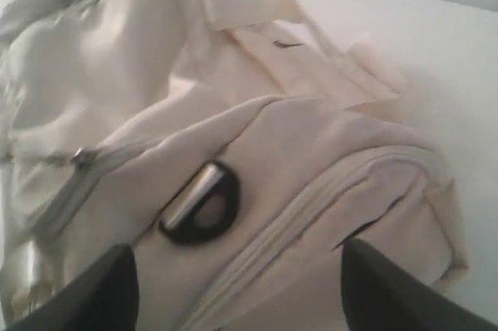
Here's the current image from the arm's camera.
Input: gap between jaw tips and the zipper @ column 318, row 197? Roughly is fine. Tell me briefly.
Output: 154 millimeters, roughly.
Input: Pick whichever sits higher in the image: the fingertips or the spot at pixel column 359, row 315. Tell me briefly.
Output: The fingertips are higher in the image.
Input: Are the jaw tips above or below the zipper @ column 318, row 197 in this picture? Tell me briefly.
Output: In the picture, the jaw tips are below the zipper @ column 318, row 197.
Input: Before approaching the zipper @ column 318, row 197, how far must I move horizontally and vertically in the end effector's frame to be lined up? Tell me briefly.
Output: Shift 56 millimeters to the right and 37 millimeters down.
